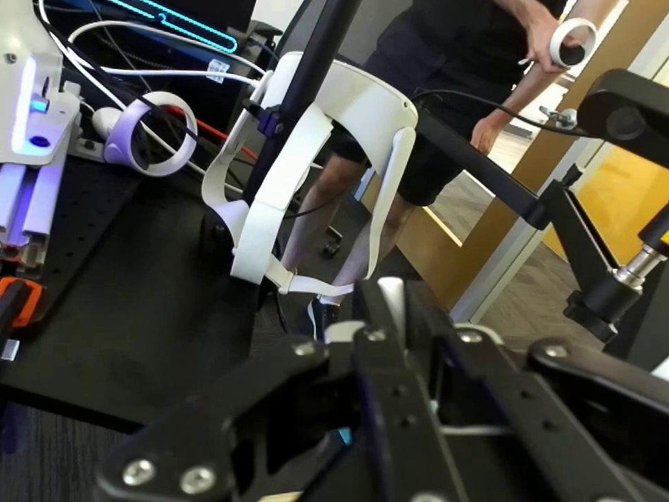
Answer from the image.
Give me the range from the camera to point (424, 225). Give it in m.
2.4

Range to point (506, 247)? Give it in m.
2.1

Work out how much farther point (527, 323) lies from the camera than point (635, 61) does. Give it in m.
0.6

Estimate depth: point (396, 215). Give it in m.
1.6

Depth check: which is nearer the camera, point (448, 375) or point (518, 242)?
point (448, 375)

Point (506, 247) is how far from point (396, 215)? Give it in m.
0.7

